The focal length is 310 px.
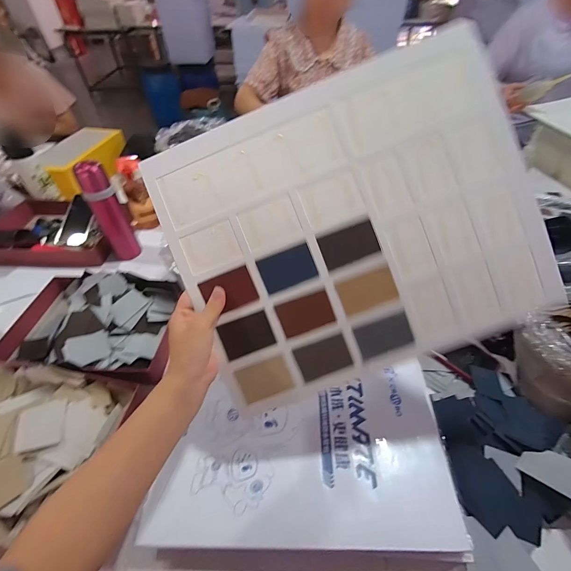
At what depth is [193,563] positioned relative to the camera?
429mm

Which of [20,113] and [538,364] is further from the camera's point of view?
[20,113]

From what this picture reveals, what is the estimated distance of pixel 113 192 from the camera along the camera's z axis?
0.70m

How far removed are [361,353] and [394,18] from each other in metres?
2.29

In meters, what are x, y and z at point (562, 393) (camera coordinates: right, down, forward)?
(0.440, 0.169, 0.485)

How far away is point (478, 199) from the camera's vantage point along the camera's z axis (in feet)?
1.13

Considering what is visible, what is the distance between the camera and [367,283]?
14.54 inches

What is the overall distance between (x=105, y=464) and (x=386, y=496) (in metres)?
0.34

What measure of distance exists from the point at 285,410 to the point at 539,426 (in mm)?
395

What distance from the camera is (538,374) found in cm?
50.5

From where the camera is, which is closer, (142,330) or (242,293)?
(242,293)

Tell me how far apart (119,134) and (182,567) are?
115.6cm

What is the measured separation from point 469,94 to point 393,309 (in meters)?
0.27

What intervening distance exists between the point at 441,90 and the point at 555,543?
59.8 cm

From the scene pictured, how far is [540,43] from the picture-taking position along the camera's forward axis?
46.27 inches

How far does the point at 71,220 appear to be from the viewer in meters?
0.86

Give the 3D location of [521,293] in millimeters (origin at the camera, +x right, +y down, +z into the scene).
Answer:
(285, 8, 362)

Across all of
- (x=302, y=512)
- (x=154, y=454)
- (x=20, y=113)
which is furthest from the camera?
(x=20, y=113)

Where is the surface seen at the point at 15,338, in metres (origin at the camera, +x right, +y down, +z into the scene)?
(-0.516, 0.099, 0.612)

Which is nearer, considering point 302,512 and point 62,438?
point 302,512

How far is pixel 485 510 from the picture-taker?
0.44 metres

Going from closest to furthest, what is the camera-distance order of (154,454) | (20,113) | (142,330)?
(154,454), (142,330), (20,113)

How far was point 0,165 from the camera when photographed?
0.85 m
